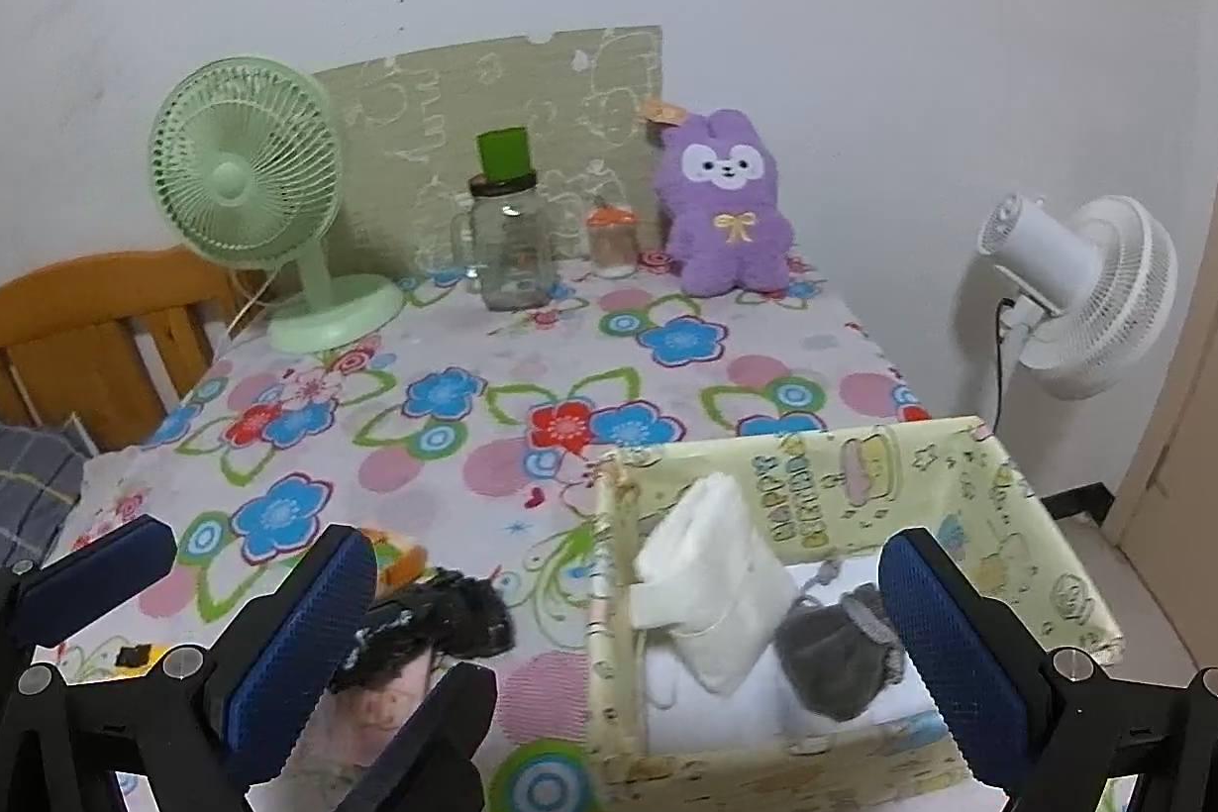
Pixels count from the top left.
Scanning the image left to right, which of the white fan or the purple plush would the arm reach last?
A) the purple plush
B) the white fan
B) the white fan
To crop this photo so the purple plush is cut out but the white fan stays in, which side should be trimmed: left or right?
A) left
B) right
A) left
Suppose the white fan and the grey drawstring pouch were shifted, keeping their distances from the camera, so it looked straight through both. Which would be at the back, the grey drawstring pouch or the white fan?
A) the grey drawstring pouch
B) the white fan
B) the white fan
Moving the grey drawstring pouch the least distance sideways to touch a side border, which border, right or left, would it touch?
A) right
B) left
A) right
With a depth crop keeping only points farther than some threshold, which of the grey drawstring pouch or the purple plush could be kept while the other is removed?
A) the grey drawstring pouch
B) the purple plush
B) the purple plush
